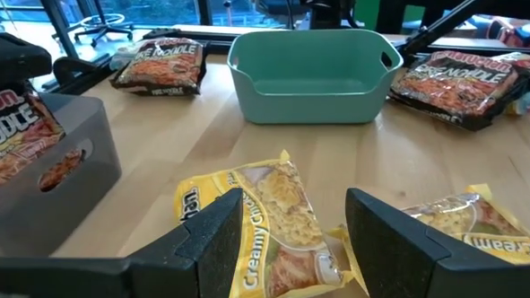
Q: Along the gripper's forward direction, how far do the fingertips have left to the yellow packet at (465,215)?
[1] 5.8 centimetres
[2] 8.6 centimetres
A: 2
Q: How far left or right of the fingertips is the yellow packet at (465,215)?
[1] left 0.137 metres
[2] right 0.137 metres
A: 2
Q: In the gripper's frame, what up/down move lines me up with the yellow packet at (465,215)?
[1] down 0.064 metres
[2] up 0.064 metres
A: 1
